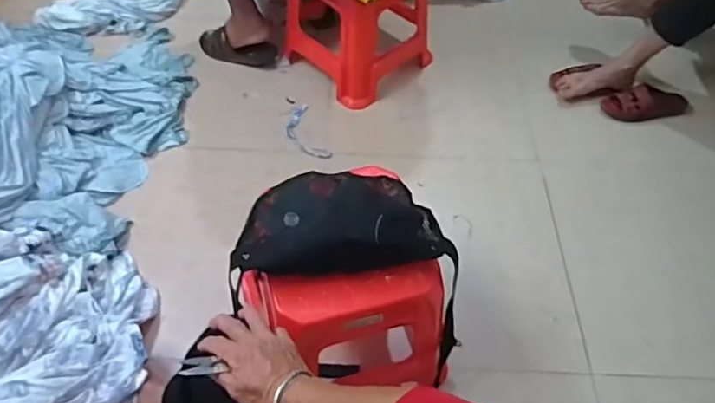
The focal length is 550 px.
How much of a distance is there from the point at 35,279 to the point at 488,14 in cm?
148.3

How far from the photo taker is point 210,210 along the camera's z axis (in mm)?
1191

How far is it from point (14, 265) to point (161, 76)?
2.060 ft

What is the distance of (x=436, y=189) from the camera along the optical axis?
124.9 centimetres

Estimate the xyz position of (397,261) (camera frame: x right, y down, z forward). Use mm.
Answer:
(56, 83, 769)

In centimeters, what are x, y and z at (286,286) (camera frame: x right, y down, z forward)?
(-9.7, 11.5, 75.2)

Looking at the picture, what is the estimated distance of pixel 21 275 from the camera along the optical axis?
95.7 cm

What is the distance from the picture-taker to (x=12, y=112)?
1126mm

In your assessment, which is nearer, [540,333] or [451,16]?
[540,333]

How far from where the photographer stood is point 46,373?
0.870m

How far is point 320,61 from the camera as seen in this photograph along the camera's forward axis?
4.547ft

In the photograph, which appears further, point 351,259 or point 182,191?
point 182,191

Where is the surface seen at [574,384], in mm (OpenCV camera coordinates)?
(390, 329, 1004)

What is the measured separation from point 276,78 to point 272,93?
5.1 centimetres

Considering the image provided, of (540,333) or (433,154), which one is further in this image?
(433,154)

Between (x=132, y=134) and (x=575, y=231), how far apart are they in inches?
40.77

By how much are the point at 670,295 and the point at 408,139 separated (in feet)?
2.270

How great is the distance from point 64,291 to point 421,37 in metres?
1.008

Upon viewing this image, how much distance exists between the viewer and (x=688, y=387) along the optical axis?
3.260ft

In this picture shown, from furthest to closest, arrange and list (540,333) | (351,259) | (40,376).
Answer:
(540,333), (40,376), (351,259)

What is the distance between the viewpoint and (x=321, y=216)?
746 millimetres

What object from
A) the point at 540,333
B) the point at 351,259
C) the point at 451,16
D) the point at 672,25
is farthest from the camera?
the point at 451,16

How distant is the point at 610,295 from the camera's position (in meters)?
1.156
